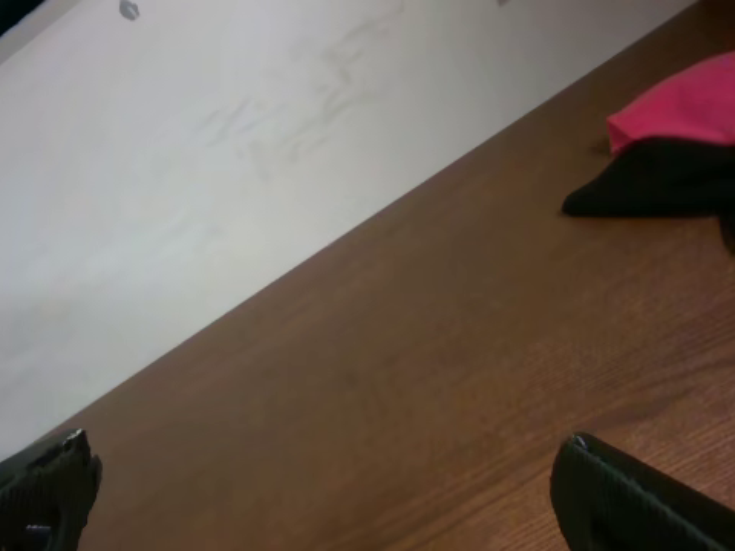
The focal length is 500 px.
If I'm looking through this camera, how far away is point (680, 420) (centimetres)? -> 24.8 cm from the camera.
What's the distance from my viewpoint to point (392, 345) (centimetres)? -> It's roughly 40.5 cm from the lens.
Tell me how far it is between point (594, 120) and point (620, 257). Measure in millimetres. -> About 230 mm.
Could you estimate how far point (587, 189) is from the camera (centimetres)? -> That's 41.4 cm.
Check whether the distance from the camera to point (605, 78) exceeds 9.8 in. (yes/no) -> yes
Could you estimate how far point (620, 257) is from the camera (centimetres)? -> That's 35.2 cm.
